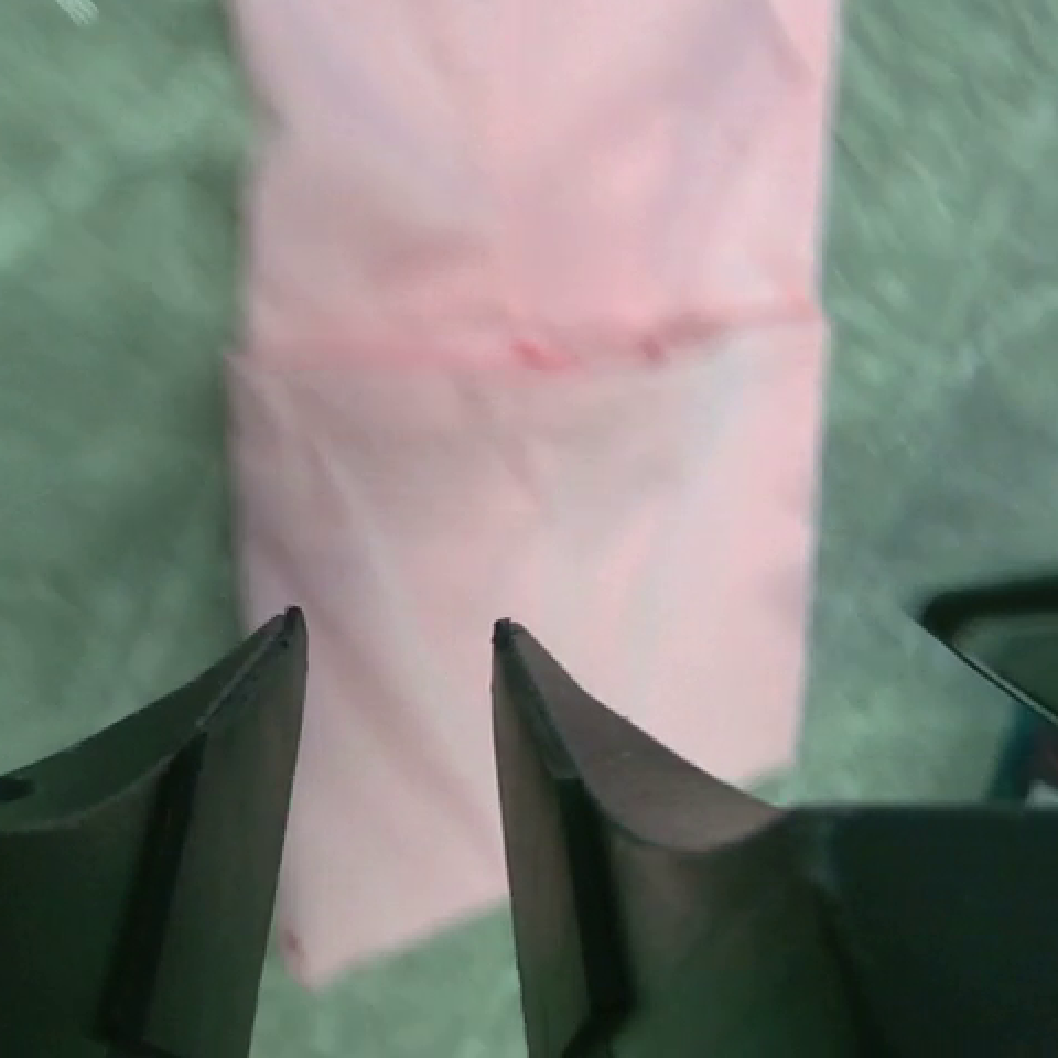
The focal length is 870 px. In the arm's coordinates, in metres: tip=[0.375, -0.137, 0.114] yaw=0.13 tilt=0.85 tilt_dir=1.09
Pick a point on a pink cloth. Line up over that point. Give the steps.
Pink cloth: at (525, 375)
Where the gripper would land: (204, 528)
Gap right in the image: about 0.102 m
Gap up in the image: about 0.040 m
Image right, in the arm's axes = (cos(yaw), sin(yaw)) = (cos(0.13), sin(0.13)) = (0.992, 0.130)
Image up, in the arm's axes = (-sin(yaw), cos(yaw)) = (-0.130, 0.992)
Move = gap right * image right + gap up * image up = 0.102 * (0.992, 0.130) + 0.040 * (-0.130, 0.992) = (0.096, 0.053) m
New position = tip + move = (0.375, -0.137) + (0.096, 0.053) = (0.471, -0.084) m
Length of the move = sqrt(0.096^2 + 0.053^2) = 0.110 m
Lined up before the move (within 0.02 m)? 0.110 >= 0.02, so no
